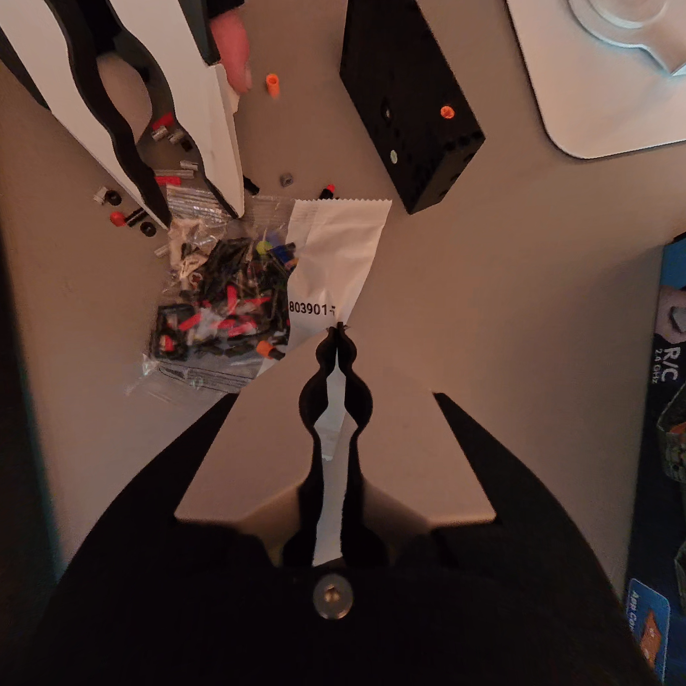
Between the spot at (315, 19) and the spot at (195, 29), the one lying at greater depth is the spot at (315, 19).
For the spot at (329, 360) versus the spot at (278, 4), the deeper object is the spot at (278, 4).
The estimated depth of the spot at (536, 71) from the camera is 24.8cm.
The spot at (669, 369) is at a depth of 21.4cm.
